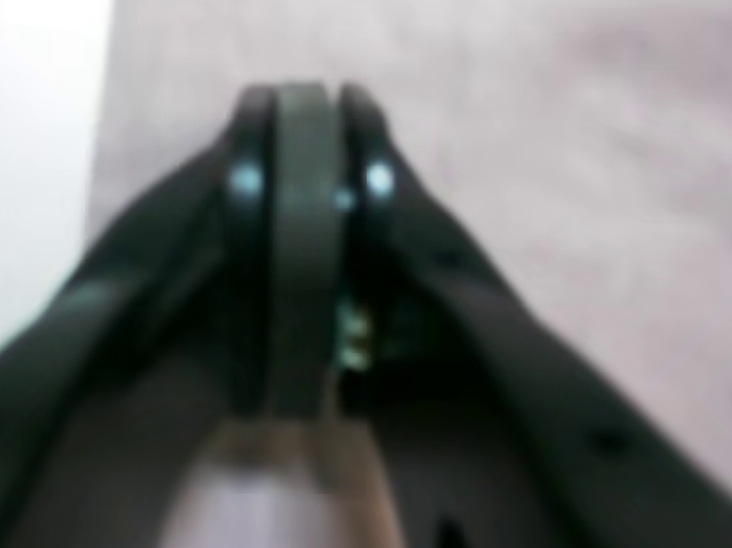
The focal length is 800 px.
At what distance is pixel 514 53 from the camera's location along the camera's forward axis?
13.4 centimetres

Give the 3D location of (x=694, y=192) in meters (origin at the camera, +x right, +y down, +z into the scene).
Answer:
(0.055, -0.014, 0.141)

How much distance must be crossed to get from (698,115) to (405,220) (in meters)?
0.076

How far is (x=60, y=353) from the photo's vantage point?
70 mm

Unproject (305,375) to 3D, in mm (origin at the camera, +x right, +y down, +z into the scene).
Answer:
(-8, 13, 102)

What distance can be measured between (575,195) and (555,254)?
0.011 meters

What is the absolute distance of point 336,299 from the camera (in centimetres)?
9.8

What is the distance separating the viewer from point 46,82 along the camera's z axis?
112 mm

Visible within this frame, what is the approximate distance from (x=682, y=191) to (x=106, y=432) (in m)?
0.107

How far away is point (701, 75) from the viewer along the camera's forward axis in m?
0.143

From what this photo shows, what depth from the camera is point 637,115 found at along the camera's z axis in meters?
0.139

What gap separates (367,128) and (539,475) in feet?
0.168

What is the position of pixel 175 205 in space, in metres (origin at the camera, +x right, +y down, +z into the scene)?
(-0.023, -0.008, 0.092)

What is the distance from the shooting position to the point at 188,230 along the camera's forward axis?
88mm

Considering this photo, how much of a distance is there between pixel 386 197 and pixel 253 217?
16 millimetres

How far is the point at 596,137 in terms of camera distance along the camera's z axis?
13.7 centimetres

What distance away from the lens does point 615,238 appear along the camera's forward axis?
0.138m
